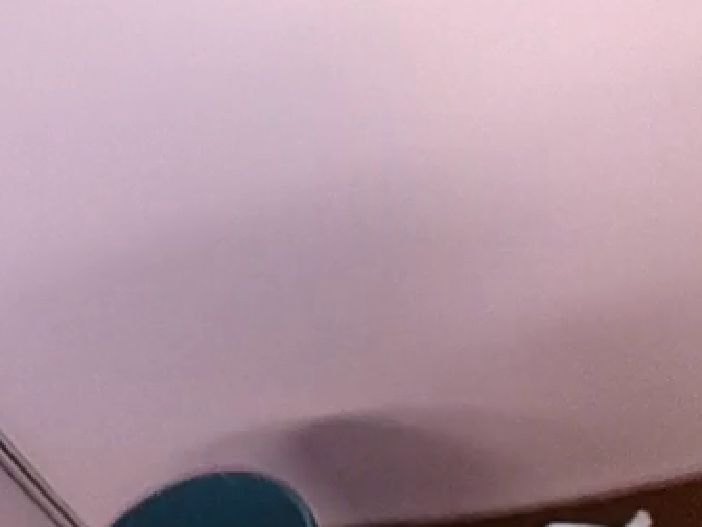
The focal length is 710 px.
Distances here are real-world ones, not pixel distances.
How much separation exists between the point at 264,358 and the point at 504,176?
0.32m

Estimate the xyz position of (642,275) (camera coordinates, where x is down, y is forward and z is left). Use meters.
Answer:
(0.013, 0.594, -0.258)

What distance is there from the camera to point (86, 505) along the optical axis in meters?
0.99

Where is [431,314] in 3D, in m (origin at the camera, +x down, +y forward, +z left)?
(0.048, 0.660, -0.075)

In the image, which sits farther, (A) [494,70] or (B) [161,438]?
(B) [161,438]

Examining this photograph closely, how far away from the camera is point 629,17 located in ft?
1.56

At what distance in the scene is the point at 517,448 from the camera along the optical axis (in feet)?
2.42

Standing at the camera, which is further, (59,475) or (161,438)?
(59,475)

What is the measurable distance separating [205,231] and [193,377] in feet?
0.66

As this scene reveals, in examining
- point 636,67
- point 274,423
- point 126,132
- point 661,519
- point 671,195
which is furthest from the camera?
point 274,423

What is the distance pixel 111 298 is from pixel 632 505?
60.9 cm

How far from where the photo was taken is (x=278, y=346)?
0.72m

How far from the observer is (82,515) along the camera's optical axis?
1.01 m

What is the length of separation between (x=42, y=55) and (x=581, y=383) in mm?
600

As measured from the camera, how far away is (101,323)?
75.3cm

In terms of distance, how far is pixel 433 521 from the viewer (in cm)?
81.2

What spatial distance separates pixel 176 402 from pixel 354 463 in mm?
217

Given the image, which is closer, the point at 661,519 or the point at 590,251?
the point at 590,251

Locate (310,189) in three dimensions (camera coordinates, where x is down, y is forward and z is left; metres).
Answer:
(-0.064, 0.609, 0.035)

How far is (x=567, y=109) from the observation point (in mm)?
527

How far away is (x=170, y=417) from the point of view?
0.82m

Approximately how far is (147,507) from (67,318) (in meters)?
0.26

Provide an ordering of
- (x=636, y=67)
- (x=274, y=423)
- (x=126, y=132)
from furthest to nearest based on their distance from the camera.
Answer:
(x=274, y=423) > (x=126, y=132) > (x=636, y=67)
